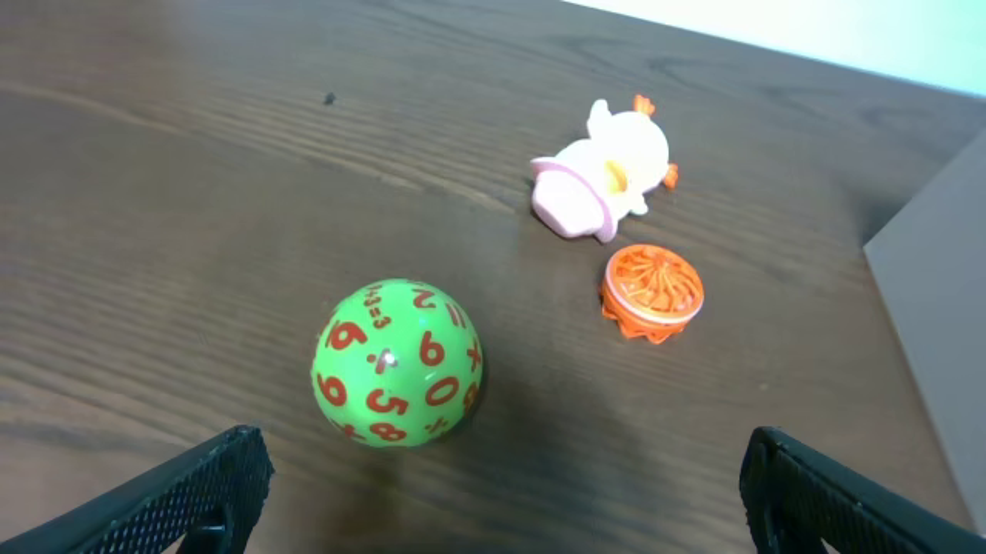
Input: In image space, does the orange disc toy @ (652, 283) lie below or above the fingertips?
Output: above
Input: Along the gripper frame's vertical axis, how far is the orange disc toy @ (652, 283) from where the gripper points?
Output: down 43 mm
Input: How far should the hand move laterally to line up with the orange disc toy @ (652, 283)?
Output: right 80 mm
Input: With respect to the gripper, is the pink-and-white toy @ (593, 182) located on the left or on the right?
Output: right
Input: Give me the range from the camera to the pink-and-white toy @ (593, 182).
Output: 274 mm
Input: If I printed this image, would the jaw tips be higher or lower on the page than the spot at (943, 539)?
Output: higher
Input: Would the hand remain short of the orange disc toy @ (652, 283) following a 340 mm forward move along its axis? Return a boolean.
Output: false
